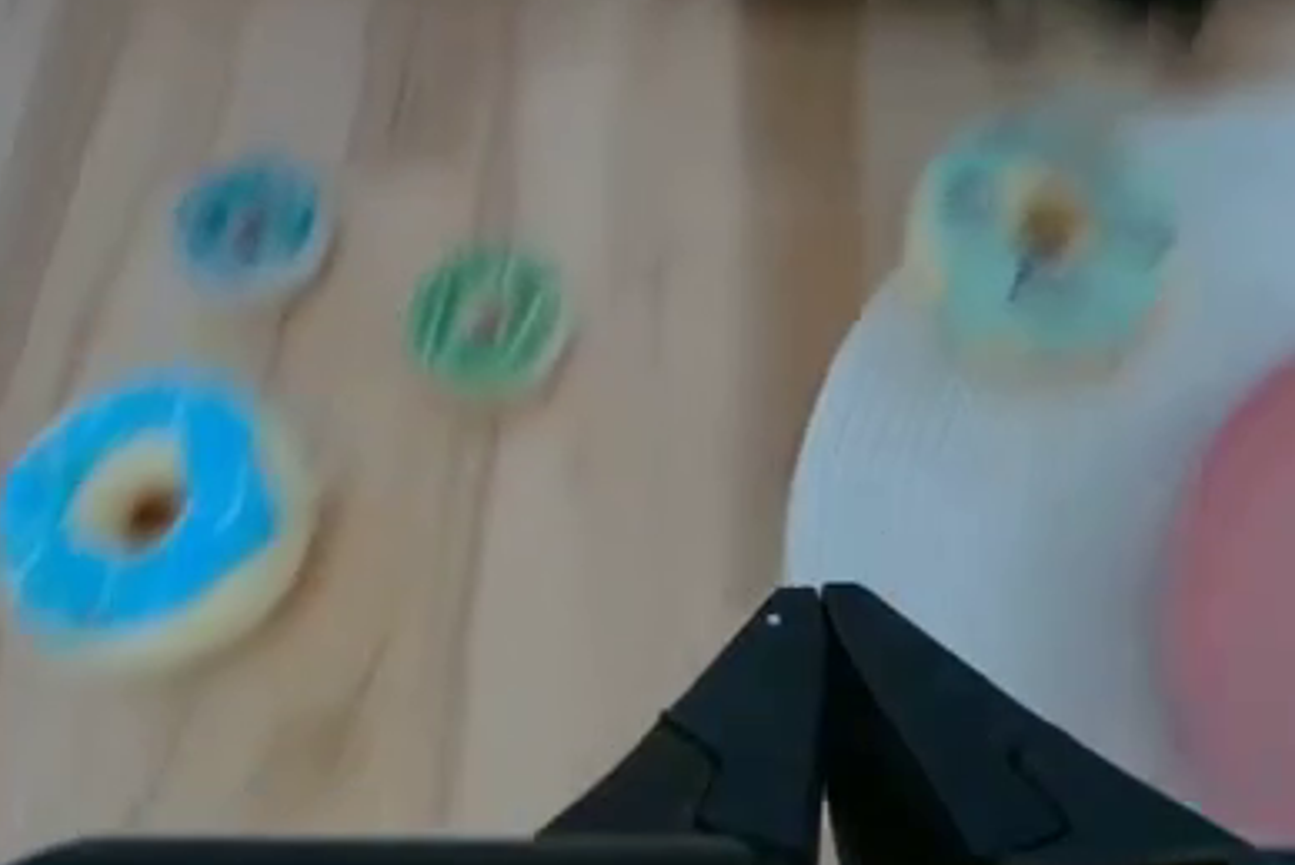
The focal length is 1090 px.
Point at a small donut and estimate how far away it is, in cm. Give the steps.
Location: (155, 512)
Edge pixels: (94, 400), (207, 653)
Size in pixels = sqrt((207 - 94)**2 + (653 - 400)**2) = 277 px
Physical size ~ 7.7 cm
Depth = focal length * physical size / size in pixels = 1090 * 7.7 / 277 = 30.3 cm
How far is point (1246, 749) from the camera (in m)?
0.269
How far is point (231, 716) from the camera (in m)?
0.288
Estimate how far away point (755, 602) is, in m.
0.304
